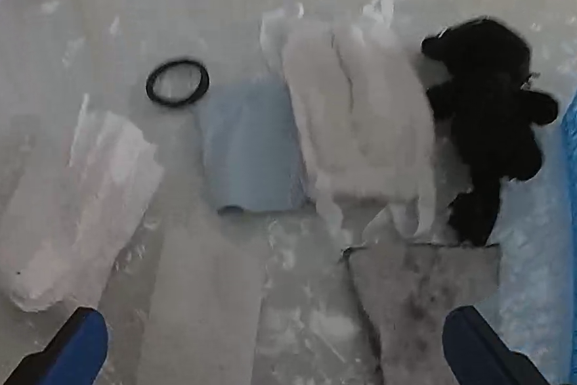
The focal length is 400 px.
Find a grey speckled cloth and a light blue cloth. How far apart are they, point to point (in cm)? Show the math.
Grey speckled cloth: pixel (423, 305), depth: about 19.7 cm
Light blue cloth: pixel (249, 151), depth: about 25.1 cm
Difference across the image: about 12.8 cm
Depth difference = 25.1 - 19.7 = 5.4 cm
Total distance = sqrt(difference across the image^2 + depth difference^2) = sqrt(12.8^2 + 5.4^2) = 13.9 cm
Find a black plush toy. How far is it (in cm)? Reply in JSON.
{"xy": [489, 101], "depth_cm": 21.9}
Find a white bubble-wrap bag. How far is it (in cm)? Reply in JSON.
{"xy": [78, 199], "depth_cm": 19.9}
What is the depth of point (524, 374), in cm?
7.0
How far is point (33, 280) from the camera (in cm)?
17.2
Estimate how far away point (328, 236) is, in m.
0.229
